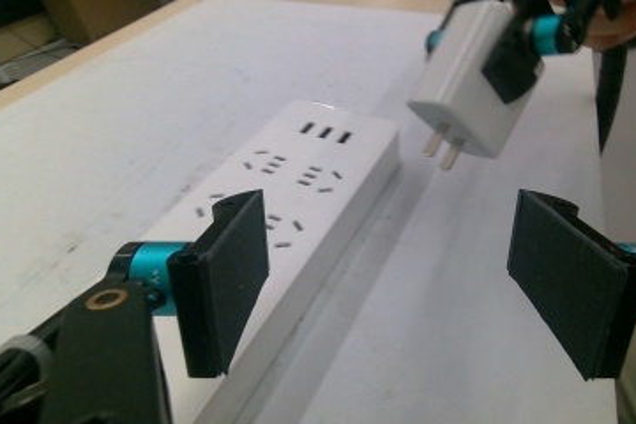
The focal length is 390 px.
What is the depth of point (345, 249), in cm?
22.0
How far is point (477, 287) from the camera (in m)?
0.201
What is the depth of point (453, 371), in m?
0.171
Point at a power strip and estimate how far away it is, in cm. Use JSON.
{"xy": [320, 159], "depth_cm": 23.2}
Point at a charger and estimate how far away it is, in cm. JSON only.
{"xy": [454, 101], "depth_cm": 15.2}
